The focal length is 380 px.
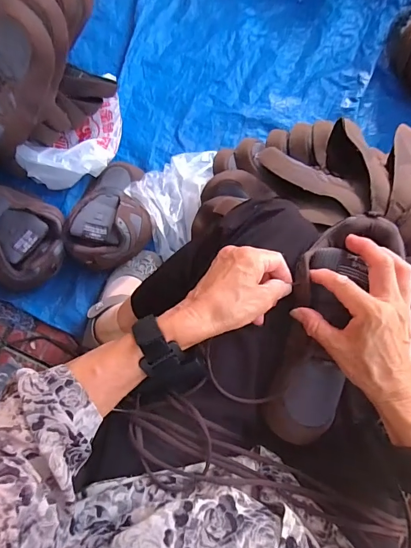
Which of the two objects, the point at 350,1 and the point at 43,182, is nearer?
the point at 43,182

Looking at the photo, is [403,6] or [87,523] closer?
[87,523]

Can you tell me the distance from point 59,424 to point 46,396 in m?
0.024

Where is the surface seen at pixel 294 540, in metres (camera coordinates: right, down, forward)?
(0.075, 0.225, 0.310)

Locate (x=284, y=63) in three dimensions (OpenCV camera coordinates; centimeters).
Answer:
(17.6, -47.3, 92.0)

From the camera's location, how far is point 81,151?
0.756 m

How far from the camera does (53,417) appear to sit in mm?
272

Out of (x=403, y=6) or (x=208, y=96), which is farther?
(x=403, y=6)

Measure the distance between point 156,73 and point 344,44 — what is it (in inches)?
17.28

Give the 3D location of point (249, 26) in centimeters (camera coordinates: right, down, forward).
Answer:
(9.6, -55.8, 92.4)

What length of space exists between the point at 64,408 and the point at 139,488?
4.93 inches

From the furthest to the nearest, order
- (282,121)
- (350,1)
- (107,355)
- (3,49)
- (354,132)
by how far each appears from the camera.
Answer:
(350,1) > (282,121) > (354,132) > (3,49) > (107,355)

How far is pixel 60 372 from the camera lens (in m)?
0.289

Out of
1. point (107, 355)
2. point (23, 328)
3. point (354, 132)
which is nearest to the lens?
point (107, 355)

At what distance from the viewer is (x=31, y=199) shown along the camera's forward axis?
0.762 meters

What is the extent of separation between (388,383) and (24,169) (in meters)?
0.730

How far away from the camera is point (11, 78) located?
0.543 metres

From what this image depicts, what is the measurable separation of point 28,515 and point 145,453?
0.407 ft

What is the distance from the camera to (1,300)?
71.7 centimetres

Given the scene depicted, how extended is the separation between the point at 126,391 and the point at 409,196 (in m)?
0.452

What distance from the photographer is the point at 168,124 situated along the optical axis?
33.58 inches

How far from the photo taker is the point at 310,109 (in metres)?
0.888

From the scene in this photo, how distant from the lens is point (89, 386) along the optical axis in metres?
0.287
